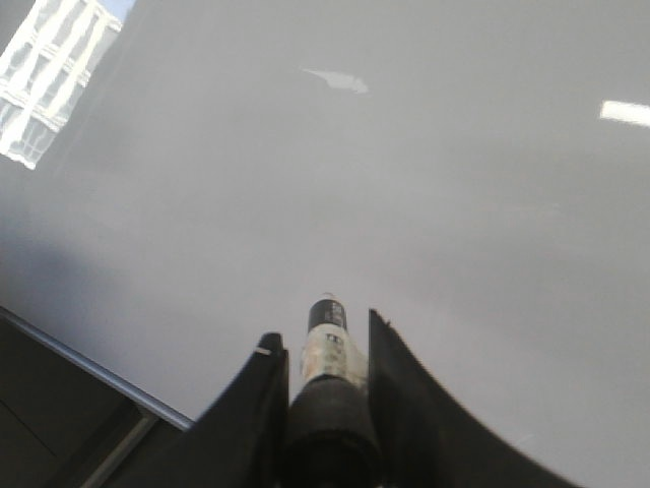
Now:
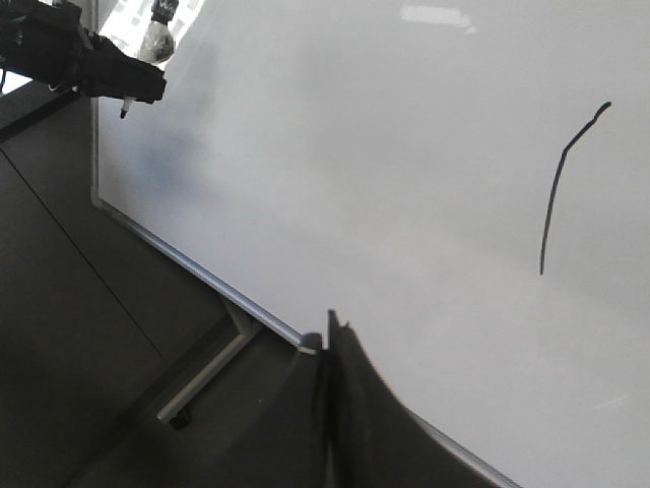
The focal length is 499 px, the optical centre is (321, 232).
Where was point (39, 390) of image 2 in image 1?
out of view
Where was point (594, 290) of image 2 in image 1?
[462, 352]
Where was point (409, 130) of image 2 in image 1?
[285, 208]
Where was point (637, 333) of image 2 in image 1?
[502, 391]
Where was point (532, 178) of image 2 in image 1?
[398, 250]
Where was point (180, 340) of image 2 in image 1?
[71, 433]
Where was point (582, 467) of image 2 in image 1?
out of view
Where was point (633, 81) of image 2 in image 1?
[470, 162]
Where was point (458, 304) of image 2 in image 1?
hidden
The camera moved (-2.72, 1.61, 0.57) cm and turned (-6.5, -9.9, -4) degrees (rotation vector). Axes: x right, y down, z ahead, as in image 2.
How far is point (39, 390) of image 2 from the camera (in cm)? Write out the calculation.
Same point in image 1: out of view, so can't triangulate
Depth by eye ≈ 103.5 cm
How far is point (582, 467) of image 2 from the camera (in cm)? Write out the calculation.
Same point in image 1: out of view, so can't triangulate
Depth by eye ≈ 37.2 cm
